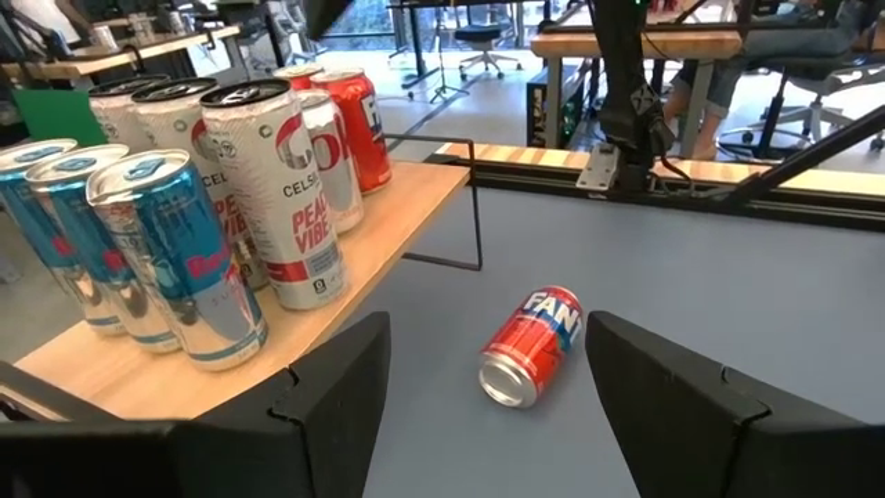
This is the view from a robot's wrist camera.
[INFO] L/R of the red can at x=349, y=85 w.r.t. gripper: Left.
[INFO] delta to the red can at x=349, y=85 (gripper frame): Left: 10.4 cm, up: 6.0 cm and forward: 35.7 cm.
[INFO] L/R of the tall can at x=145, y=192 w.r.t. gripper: Left.
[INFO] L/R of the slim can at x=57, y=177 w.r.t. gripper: Left.
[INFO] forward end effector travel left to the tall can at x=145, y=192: 11.4 cm.
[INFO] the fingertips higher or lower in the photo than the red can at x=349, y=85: Lower.
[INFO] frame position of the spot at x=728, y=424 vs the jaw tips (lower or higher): Lower.
